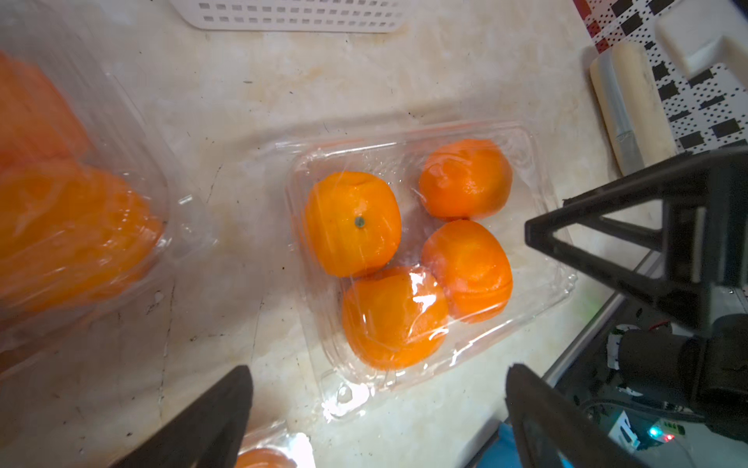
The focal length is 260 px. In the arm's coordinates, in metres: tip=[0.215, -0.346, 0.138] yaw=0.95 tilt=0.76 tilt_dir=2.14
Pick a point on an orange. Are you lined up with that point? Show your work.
Orange: at (463, 256)
Spot straight below the gripper: (325, 334)
Error right in the picture: about 0.086 m
Error up in the picture: about 0.054 m
Picture right, in the arm's axes = (cos(yaw), sin(yaw)) = (cos(0.95), sin(0.95)) = (0.582, 0.813)
Picture up, in the arm's axes = (-sin(yaw), cos(yaw)) = (-0.813, 0.582)
Move = error right * picture right + error up * picture up = 0.086 * (0.582, 0.813) + 0.054 * (-0.813, 0.582) = (0.006, 0.101) m
New position = tip + move = (0.215, -0.346) + (0.006, 0.101) = (0.221, -0.245) m
Distance to move = sqrt(0.006^2 + 0.101^2) = 0.101 m
Lined up (within 0.02 m)? 0.101 >= 0.02, so no
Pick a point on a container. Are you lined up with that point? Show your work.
Container: at (390, 156)
Spot straight below the gripper: (325, 334)
Error right in the picture: about 0.054 m
Error up in the picture: about 0.151 m
Picture right, in the arm's axes = (cos(yaw), sin(yaw)) = (cos(0.95), sin(0.95)) = (0.582, 0.813)
Picture up, in the arm's axes = (-sin(yaw), cos(yaw)) = (-0.813, 0.582)
Move = error right * picture right + error up * picture up = 0.054 * (0.582, 0.813) + 0.151 * (-0.813, 0.582) = (-0.091, 0.132) m
New position = tip + move = (0.215, -0.346) + (-0.091, 0.132) = (0.124, -0.214) m
Distance to move = sqrt((-0.091)^2 + 0.132^2) = 0.160 m
Lined up (within 0.02 m)? 0.160 >= 0.02, so no
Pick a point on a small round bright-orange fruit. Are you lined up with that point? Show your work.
Small round bright-orange fruit: at (466, 176)
Spot straight below the gripper: (325, 334)
Error right in the picture: about 0.091 m
Error up in the picture: about 0.112 m
Picture right, in the arm's axes = (cos(yaw), sin(yaw)) = (cos(0.95), sin(0.95)) = (0.582, 0.813)
Picture up, in the arm's axes = (-sin(yaw), cos(yaw)) = (-0.813, 0.582)
Move = error right * picture right + error up * picture up = 0.091 * (0.582, 0.813) + 0.112 * (-0.813, 0.582) = (-0.038, 0.139) m
New position = tip + move = (0.215, -0.346) + (-0.038, 0.139) = (0.177, -0.207) m
Distance to move = sqrt((-0.038)^2 + 0.139^2) = 0.144 m
Lined up (within 0.02 m)? 0.144 >= 0.02, so no
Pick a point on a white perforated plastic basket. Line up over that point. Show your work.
White perforated plastic basket: at (247, 15)
Spot straight below the gripper: (325, 334)
Error right in the picture: about -0.080 m
Error up in the picture: about 0.248 m
Picture right, in the arm's axes = (cos(yaw), sin(yaw)) = (cos(0.95), sin(0.95)) = (0.582, 0.813)
Picture up, in the arm's axes = (-sin(yaw), cos(yaw)) = (-0.813, 0.582)
Move = error right * picture right + error up * picture up = -0.080 * (0.582, 0.813) + 0.248 * (-0.813, 0.582) = (-0.248, 0.079) m
New position = tip + move = (0.215, -0.346) + (-0.248, 0.079) = (-0.033, -0.267) m
Distance to move = sqrt((-0.248)^2 + 0.079^2) = 0.260 m
Lined up before moving (within 0.02 m)? 0.260 >= 0.02, so no
